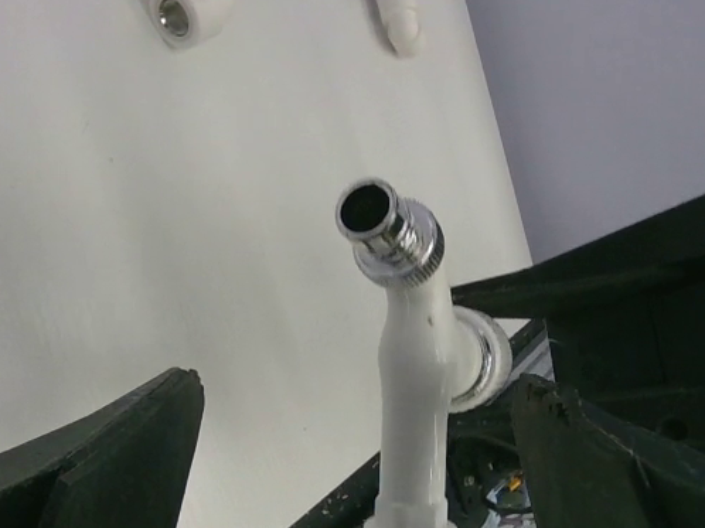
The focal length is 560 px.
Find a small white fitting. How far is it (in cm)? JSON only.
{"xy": [191, 4], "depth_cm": 32.8}
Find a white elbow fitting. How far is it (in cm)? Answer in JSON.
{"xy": [443, 353], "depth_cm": 14.8}
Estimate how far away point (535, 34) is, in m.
0.750
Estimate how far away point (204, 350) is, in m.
0.344
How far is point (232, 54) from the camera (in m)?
0.394
